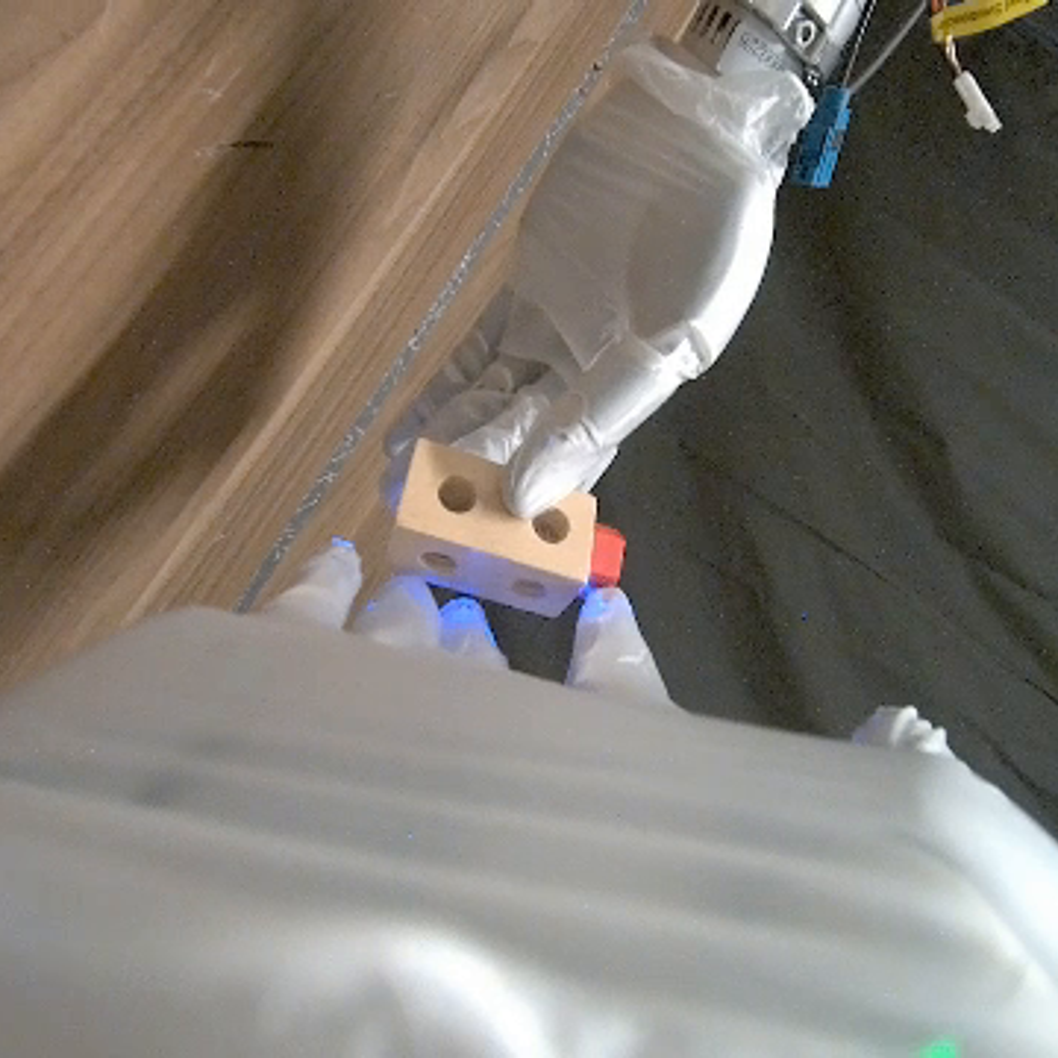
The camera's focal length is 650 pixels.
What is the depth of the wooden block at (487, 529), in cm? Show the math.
Physical span: about 6.1 cm
Edge pixels: (401, 503), (589, 561)
Apparent span = sqrt((589 - 401)^2 + (561 - 503)^2) = 197 px
Depth = focal length * physical span / apparent span = 650 * 6.1 / 197 = 20.1 cm
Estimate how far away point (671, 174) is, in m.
0.22
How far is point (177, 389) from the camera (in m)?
0.28
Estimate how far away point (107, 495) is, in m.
0.27
